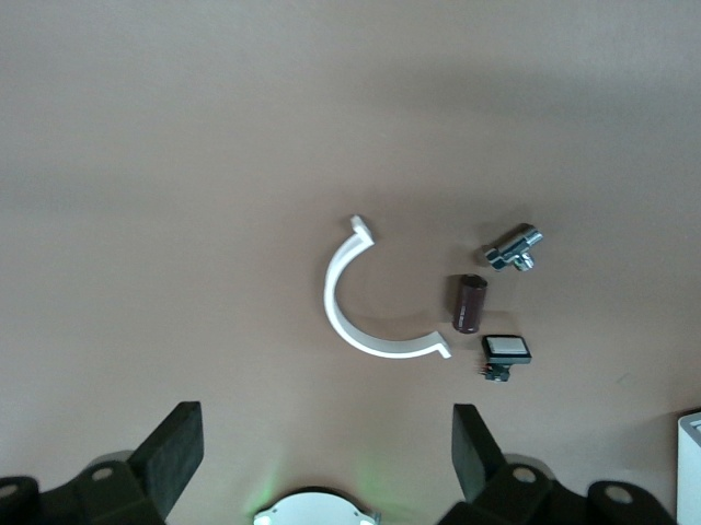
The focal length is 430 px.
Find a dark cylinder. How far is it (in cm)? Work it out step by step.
Location: (473, 287)
Endpoints: (464, 333), (475, 275)
Size in the image = sqrt((475 - 464)^2 + (333 - 275)^2) = 59 px
Physical size ≈ 6.7 cm
Depth = focal length * physical size / size in the image = 430 * 6.7 / 59 = 48.8 cm
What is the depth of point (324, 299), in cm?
45.7
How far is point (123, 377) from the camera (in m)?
0.529
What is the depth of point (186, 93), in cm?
37.6
